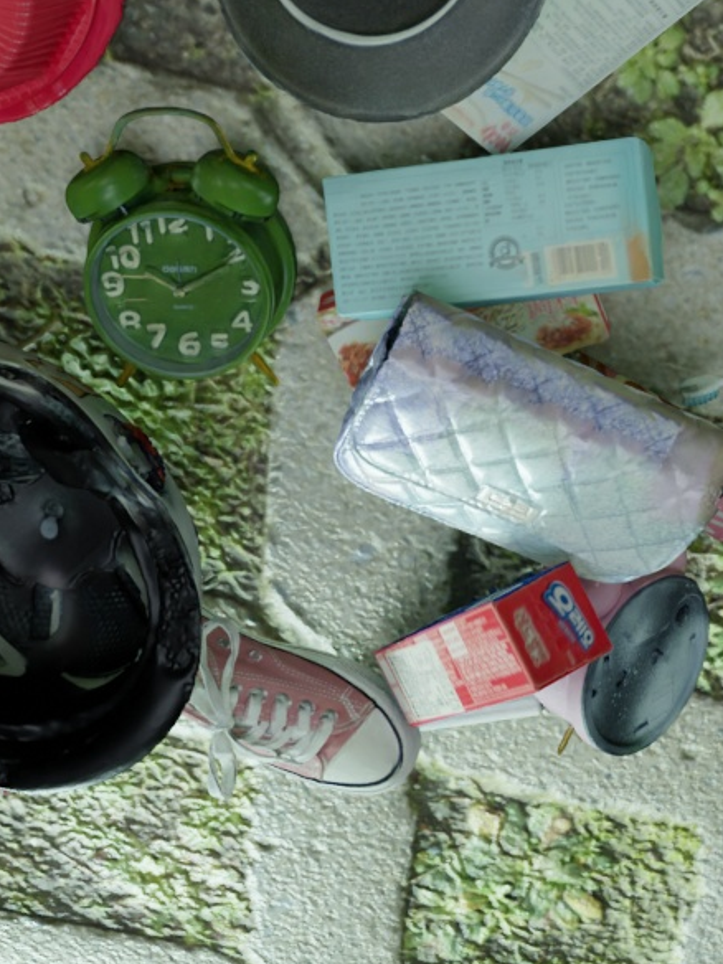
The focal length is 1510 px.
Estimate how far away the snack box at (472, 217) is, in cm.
80.1
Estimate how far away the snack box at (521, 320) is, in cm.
86.2
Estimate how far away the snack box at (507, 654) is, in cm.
88.6
